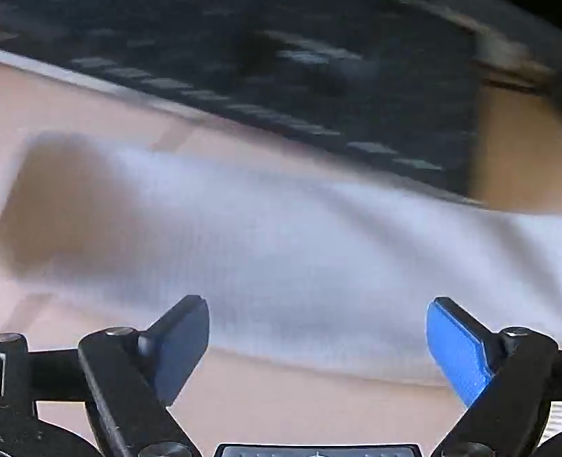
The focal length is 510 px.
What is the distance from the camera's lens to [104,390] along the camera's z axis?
3.10 inches

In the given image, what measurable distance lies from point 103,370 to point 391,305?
17.2 cm

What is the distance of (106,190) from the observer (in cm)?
23.8

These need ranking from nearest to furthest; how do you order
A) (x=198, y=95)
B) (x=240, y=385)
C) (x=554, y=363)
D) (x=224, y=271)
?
(x=554, y=363) → (x=240, y=385) → (x=224, y=271) → (x=198, y=95)

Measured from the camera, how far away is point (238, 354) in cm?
20.6

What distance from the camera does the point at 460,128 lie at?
27.6 centimetres

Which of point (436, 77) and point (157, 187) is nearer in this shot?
point (157, 187)

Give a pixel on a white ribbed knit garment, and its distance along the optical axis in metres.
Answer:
(315, 238), 0.249 metres

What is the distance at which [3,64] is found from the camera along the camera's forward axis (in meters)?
0.269

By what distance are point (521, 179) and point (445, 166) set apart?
0.091 m

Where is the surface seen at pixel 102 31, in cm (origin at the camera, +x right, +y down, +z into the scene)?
(-10.1, -10.7, 25.9)

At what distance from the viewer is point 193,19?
0.269 m

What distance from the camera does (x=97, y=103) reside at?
26.8 centimetres

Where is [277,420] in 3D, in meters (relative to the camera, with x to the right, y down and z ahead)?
(-0.002, 0.076, 0.192)

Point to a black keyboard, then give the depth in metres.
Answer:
(205, 31), 0.267 metres

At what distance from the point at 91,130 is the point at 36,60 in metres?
0.055

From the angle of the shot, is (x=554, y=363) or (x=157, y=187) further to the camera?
(x=157, y=187)

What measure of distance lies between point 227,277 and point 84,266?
6.3 cm

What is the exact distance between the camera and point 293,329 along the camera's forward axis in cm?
21.8
